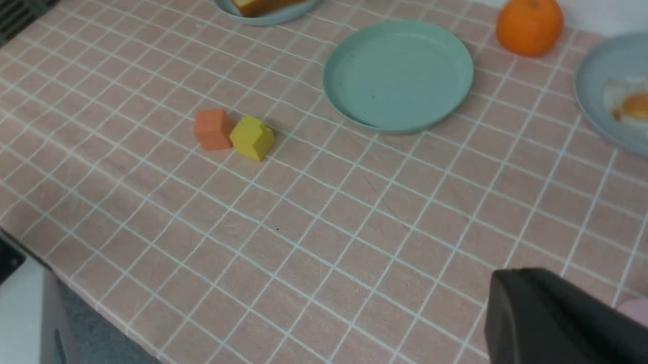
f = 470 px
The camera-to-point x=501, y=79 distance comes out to 22.8 inches.
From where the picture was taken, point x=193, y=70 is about 26.7 inches away.
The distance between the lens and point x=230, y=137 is 21.8 inches.
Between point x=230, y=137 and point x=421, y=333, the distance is 11.9 inches.
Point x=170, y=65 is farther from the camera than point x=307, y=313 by 9.3 inches.
